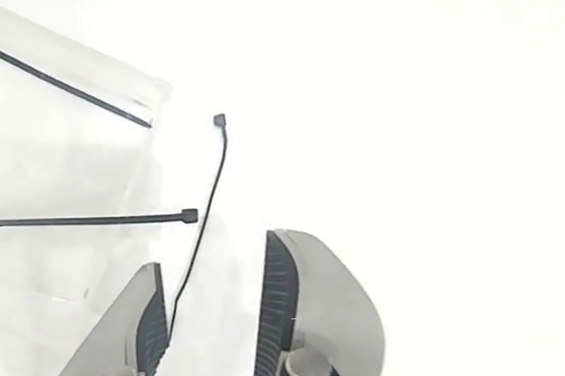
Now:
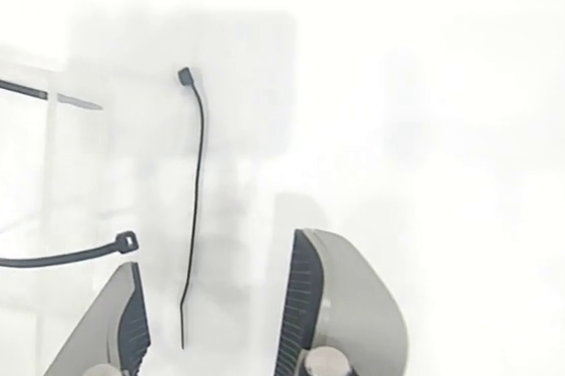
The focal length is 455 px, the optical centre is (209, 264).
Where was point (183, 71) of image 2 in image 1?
[219, 116]
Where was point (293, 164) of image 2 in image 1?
[281, 199]
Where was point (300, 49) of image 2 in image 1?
[298, 121]
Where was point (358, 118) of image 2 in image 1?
[329, 175]
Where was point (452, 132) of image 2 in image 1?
[385, 197]
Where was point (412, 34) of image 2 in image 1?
[367, 129]
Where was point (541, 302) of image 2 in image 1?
[430, 328]
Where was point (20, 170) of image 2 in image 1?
[65, 164]
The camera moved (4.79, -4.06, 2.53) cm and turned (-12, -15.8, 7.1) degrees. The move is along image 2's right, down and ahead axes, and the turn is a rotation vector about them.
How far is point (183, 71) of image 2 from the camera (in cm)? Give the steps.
Match in image 1: (219, 116)
Lens distortion: small
Corrected for the turn = (219, 116) rotated by (12, 15.8, -7.1) degrees = (328, -17)
Shift in x = 328 - 183 = 145 px
Pixels from centre = 328 - 209 = 119 px
Depth = (focal length · move right - pixels from centre · move ahead) / shift = (455 · 4.79 - 119 · 2.53) / 145 = (2179.45 - 301.07) / 145 = 1878.38 / 145 = 13.0 cm
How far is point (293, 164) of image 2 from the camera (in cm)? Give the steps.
Match in image 1: (281, 199)
Lens distortion: small
Corrected for the turn = (281, 199) rotated by (12, 15.8, -7.1) degrees = (411, 68)
Shift in x = 411 - 293 = 118 px
Pixels from centre = 411 - 209 = 202 px
Depth = (focal length · move right - pixels from centre · move ahead) / shift = (455 · 4.79 - 202 · 2.53) / 118 = (2179.45 - 511.06) / 118 = 1668.39 / 118 = 14.1 cm
